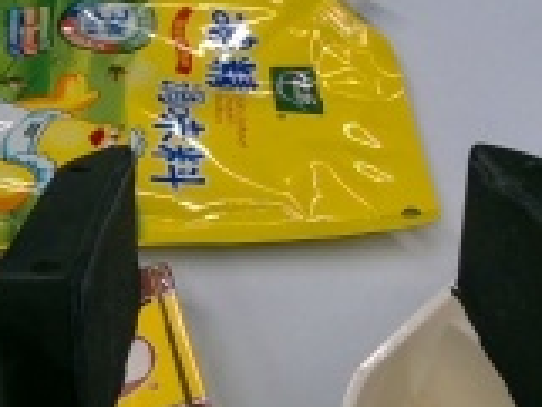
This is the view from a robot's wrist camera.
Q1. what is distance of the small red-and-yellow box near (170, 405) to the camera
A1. 19.8 centimeters

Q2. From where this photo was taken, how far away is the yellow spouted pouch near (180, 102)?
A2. 28.2 centimeters

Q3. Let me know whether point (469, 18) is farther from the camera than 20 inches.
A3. no

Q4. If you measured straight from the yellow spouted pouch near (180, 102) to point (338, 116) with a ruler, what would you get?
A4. 6.2 centimeters

